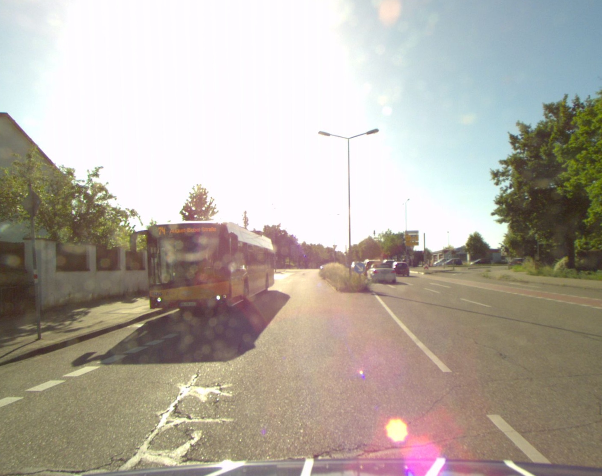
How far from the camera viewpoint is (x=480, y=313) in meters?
11.5

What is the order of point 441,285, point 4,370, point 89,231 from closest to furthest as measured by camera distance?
point 4,370, point 89,231, point 441,285

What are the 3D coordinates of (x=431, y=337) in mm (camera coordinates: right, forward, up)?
(2769, 7974, -2110)

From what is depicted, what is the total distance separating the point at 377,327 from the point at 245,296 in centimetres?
607

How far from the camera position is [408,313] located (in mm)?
11495

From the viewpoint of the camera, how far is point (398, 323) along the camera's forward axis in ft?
32.2

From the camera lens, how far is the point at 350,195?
71.8 ft

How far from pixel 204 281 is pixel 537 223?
2867 cm

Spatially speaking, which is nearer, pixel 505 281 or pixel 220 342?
pixel 220 342

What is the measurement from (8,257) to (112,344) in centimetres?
648

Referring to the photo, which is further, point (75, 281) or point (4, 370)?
point (75, 281)

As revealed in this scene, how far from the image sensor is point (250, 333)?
9324mm

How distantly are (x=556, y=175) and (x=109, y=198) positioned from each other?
89.4ft

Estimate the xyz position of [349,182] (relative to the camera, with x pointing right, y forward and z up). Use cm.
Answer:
(277, 2195, 306)

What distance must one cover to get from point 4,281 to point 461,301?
1561cm

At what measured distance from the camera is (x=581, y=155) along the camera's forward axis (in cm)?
1977

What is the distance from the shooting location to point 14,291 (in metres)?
11.4

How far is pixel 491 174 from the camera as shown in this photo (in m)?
31.9

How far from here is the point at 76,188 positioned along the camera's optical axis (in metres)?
14.7

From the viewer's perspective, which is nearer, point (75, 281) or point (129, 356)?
point (129, 356)

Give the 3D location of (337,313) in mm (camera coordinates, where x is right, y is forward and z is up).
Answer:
(1145, 11837, -2366)

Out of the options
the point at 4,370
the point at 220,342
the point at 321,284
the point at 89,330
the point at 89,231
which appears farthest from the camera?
the point at 321,284

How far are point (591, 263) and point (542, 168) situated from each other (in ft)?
27.4
